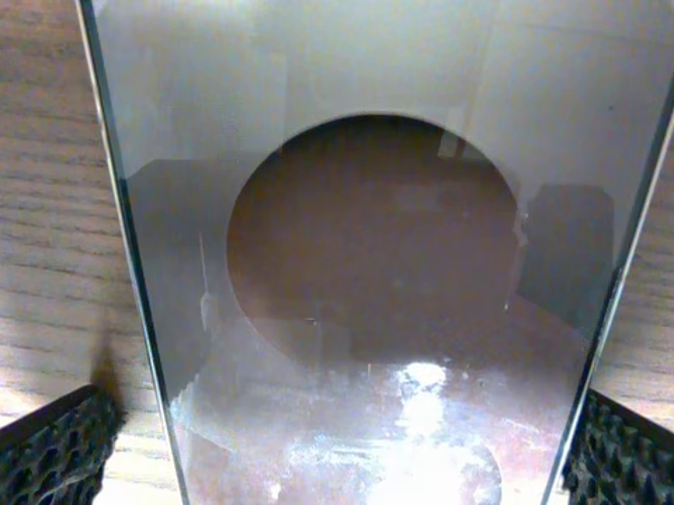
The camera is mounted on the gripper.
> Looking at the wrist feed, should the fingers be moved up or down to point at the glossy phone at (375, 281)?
up
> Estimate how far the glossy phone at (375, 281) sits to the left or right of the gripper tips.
right 0.7 centimetres
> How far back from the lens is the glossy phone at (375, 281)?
about 7.2 centimetres
